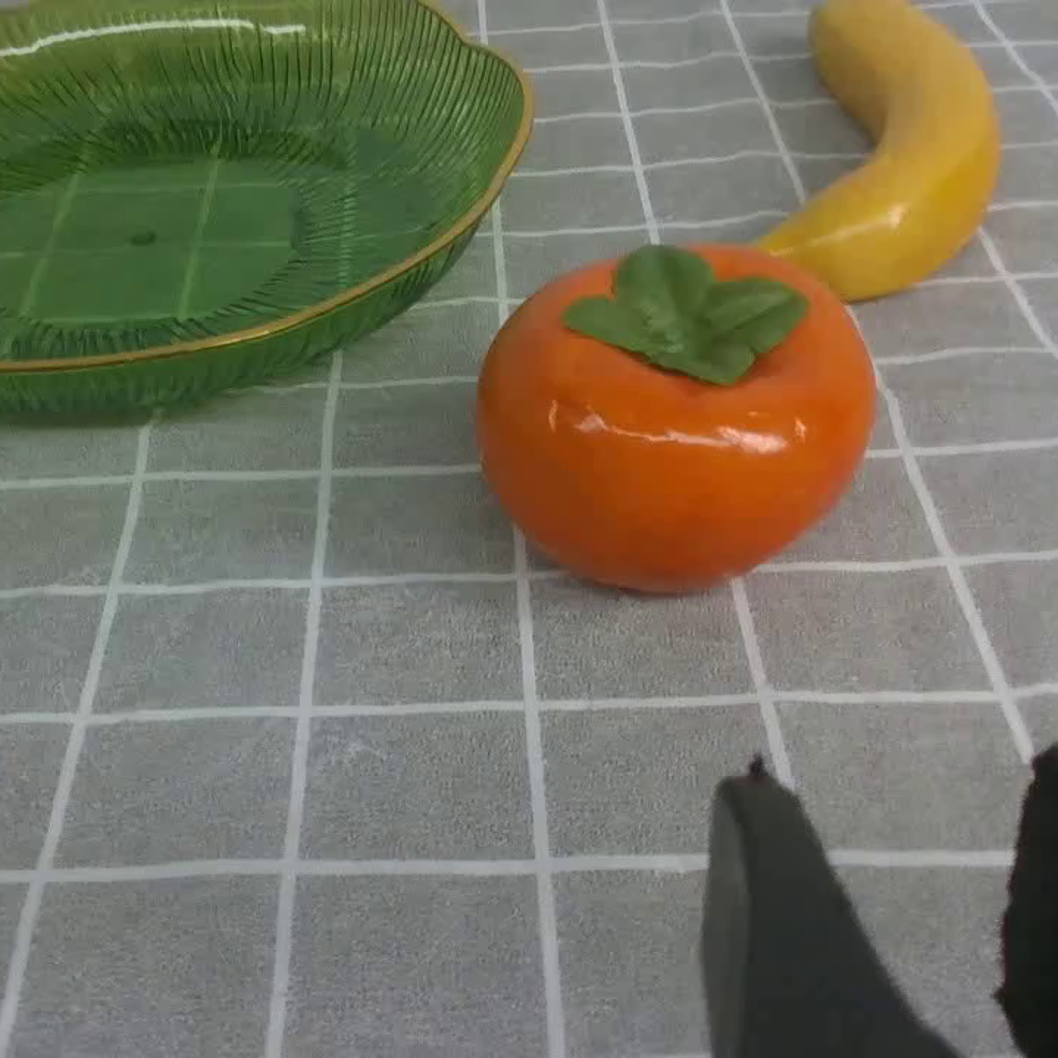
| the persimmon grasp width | 0.078 metres |
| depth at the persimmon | 0.252 metres |
